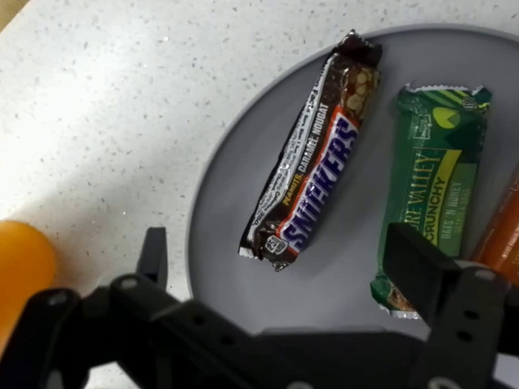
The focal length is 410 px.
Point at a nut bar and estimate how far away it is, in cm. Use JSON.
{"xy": [323, 135], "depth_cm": 21.7}
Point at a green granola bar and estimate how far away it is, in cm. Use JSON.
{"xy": [442, 124], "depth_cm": 21.2}
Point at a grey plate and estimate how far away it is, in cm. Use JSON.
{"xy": [310, 296], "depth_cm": 26.8}
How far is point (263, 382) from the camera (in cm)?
7.1
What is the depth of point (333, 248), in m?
0.259
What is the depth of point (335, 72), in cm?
20.9
